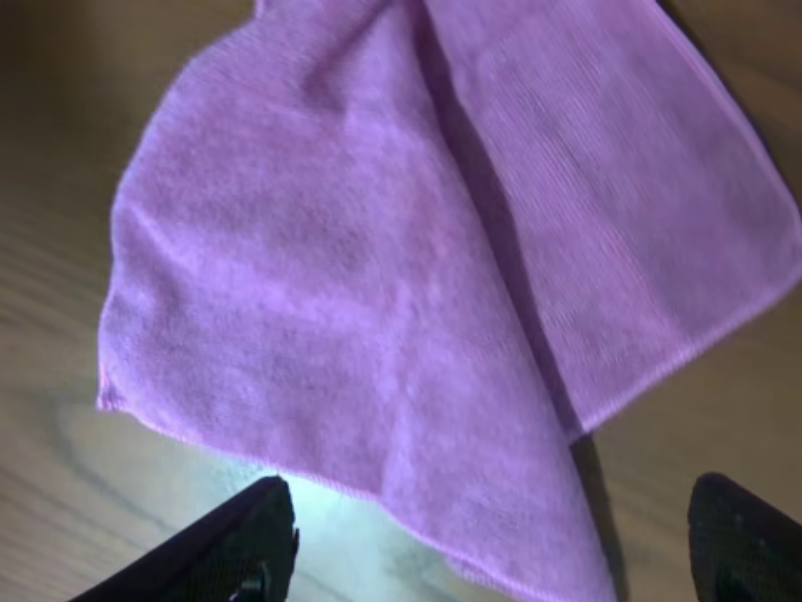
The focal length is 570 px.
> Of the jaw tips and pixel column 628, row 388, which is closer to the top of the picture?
pixel column 628, row 388
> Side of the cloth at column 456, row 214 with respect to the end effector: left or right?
left
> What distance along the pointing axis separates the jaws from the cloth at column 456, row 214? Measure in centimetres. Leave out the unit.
14.1
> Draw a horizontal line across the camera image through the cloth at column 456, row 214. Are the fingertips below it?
yes
